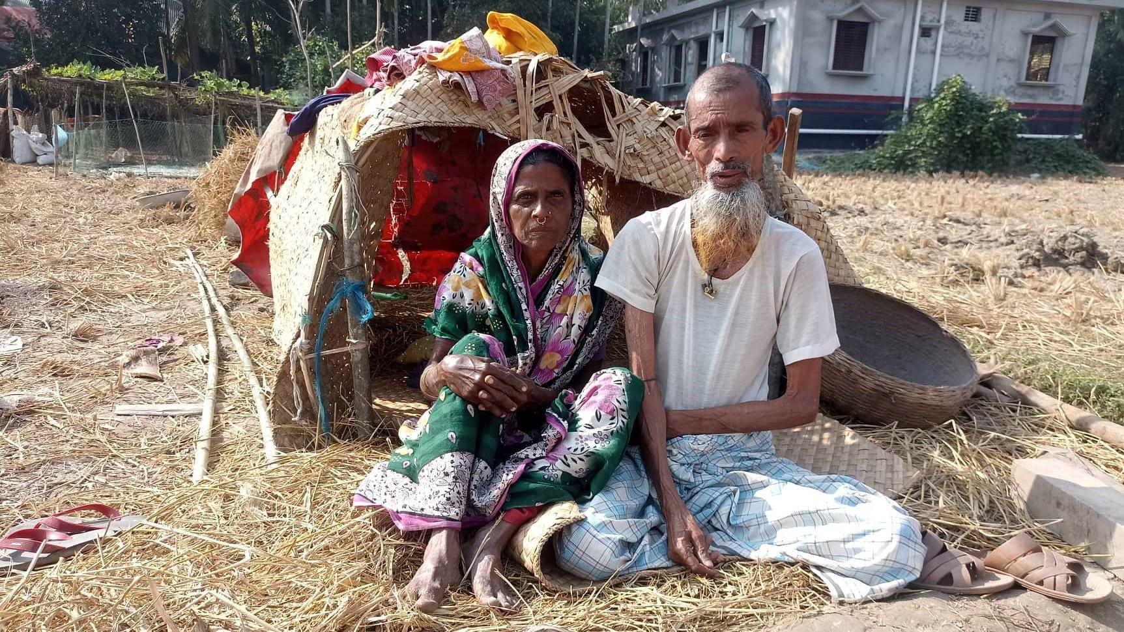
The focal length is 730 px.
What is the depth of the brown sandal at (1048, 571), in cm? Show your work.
Edge pixels: (998, 546), (1104, 601)
True span ≈ 34.1 cm
Span in pixels = sqrt((1104 - 998)^2 + (601 - 546)^2) = 119 px
Distance = focal length * true span / span in pixels = 730 * 34.1 / 119 = 209.2 cm
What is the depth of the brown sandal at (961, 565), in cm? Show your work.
Edge pixels: (924, 560), (1015, 582)
True span ≈ 26.5 cm
Span in pixels = sqrt((1015 - 924)^2 + (582 - 560)^2) = 94 px
Distance = focal length * true span / span in pixels = 730 * 26.5 / 94 = 205.8 cm
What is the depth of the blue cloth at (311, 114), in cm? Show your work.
Edge pixels: (291, 138), (344, 93)
True span ≈ 38.1 cm
Span in pixels = sqrt((344 - 291)^2 + (138 - 93)^2) = 70 px
Distance = focal length * true span / span in pixels = 730 * 38.1 / 70 = 397.3 cm
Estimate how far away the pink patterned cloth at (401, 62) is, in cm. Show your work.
Edge pixels: (365, 83), (446, 43)
True span ≈ 40.7 cm
Span in pixels = sqrt((446 - 365)^2 + (83 - 43)^2) = 90 px
Distance = focal length * true span / span in pixels = 730 * 40.7 / 90 = 330.1 cm
